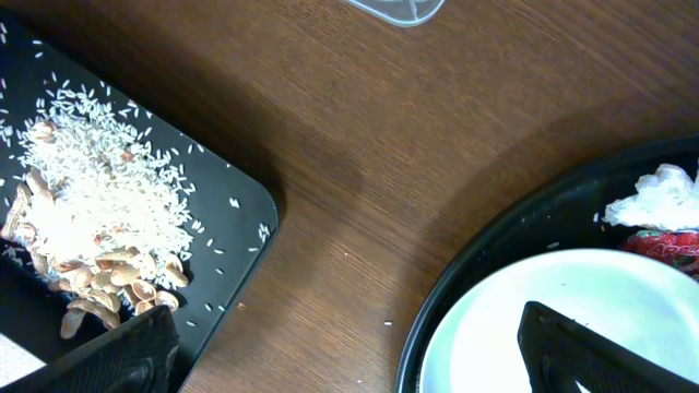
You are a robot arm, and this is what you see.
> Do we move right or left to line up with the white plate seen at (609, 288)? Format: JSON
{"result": "right"}
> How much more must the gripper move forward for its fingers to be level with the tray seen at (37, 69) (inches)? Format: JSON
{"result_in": 7.3}
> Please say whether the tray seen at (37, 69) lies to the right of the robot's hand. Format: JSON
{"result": false}
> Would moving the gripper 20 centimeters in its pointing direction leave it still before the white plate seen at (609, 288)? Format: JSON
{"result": false}
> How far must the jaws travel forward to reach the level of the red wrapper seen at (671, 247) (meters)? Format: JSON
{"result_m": 0.097}
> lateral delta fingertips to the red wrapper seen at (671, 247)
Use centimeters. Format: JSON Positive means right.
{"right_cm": 18.4}
